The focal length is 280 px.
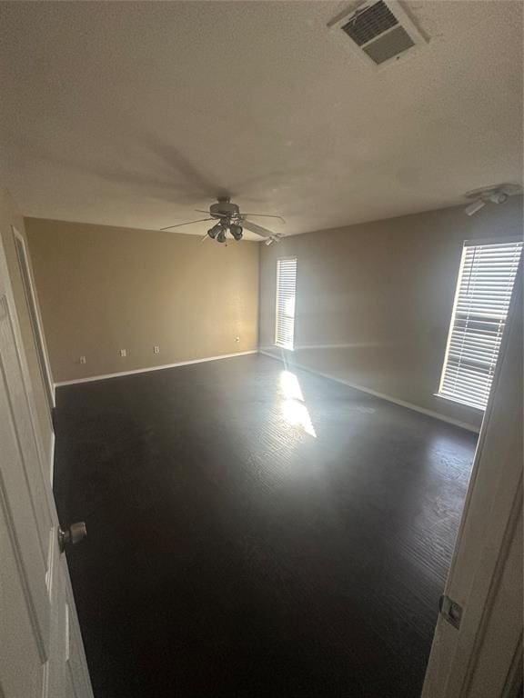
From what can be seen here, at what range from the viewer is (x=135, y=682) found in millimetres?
1214

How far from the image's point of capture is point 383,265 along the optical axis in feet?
12.5

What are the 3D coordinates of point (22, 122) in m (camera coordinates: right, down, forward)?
(-1.23, -1.17, 1.43)

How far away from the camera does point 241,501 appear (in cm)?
216

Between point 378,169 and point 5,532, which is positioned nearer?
point 5,532

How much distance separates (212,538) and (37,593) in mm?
1507

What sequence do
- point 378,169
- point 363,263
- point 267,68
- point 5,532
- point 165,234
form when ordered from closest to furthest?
point 5,532 < point 267,68 < point 378,169 < point 363,263 < point 165,234

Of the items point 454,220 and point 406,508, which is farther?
point 454,220

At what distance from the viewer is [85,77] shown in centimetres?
114

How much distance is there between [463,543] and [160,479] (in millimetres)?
2288

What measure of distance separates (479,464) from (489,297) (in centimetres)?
308

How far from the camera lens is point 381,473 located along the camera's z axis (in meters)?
2.52

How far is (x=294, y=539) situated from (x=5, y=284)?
2043 millimetres

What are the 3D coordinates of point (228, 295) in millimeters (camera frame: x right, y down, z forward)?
(-692, -1109, 5793)

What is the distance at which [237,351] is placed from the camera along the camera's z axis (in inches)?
246

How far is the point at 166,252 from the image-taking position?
193 inches

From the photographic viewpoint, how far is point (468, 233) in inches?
117

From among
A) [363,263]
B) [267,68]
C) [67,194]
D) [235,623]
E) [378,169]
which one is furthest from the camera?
[363,263]

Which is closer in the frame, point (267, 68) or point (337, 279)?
point (267, 68)

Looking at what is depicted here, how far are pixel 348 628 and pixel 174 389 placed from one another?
3494mm

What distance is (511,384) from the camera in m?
0.53

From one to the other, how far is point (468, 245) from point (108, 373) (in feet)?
17.6

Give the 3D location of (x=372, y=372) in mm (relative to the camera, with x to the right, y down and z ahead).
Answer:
(1650, 346, 4148)
